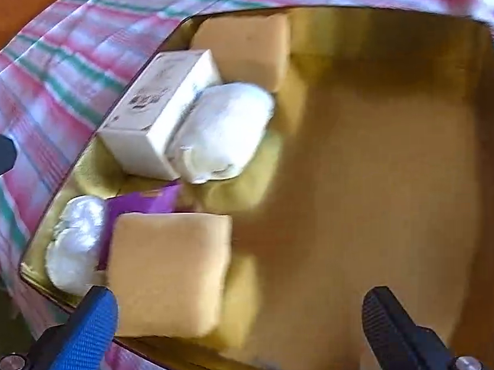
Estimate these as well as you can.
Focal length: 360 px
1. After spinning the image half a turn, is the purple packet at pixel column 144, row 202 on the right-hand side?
Yes
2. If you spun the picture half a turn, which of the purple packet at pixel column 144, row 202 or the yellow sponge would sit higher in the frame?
The yellow sponge
